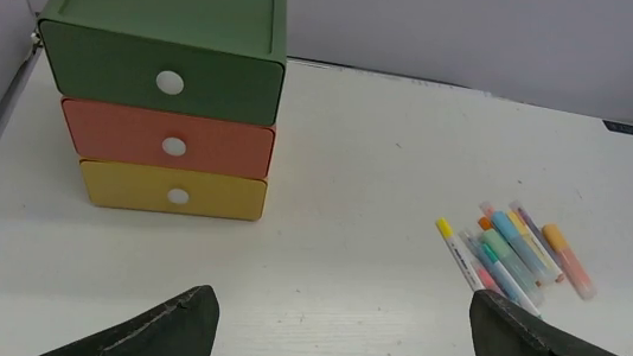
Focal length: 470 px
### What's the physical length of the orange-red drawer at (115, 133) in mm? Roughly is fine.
184 mm

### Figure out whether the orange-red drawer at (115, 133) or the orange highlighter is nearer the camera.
The orange-red drawer

